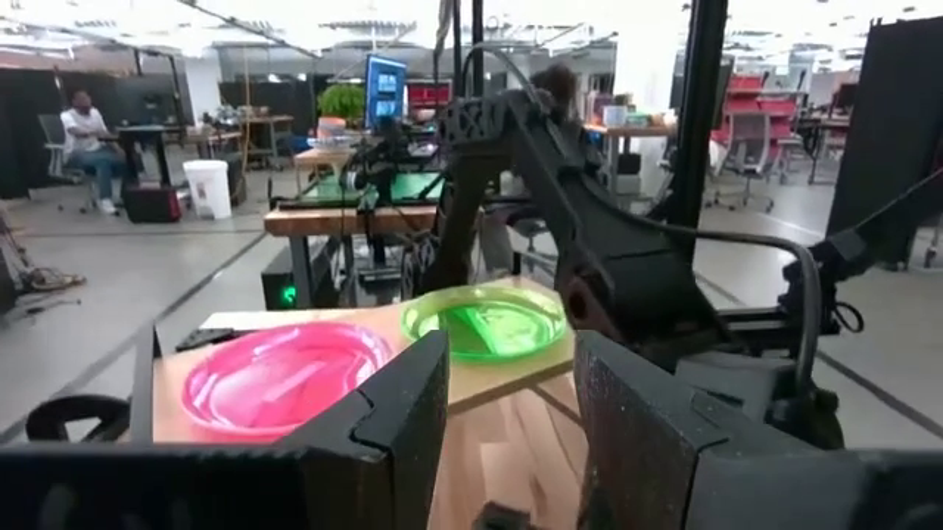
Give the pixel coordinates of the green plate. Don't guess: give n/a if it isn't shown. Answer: <486, 320>
